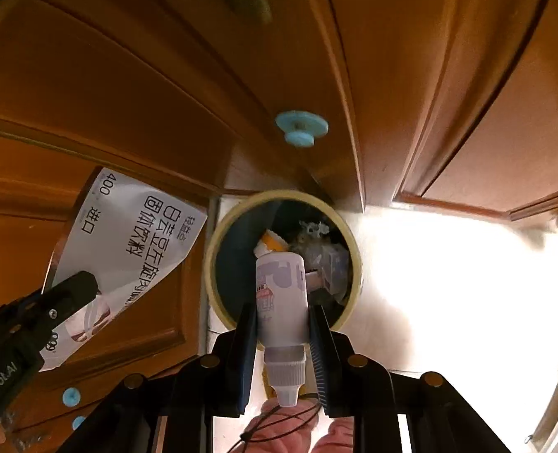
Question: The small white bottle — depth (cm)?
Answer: Around 11.6 cm.

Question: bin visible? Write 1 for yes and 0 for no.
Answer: 1

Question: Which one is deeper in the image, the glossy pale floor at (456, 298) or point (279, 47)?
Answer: The glossy pale floor at (456, 298).

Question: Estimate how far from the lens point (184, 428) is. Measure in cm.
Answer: Around 4.8 cm.

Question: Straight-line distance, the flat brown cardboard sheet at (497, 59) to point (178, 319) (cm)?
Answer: I can't tell, because I don't see any flat brown cardboard sheet.

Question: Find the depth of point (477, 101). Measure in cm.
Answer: Around 10.8 cm.

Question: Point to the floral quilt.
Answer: I can't tell, because I don't see any floral quilt.

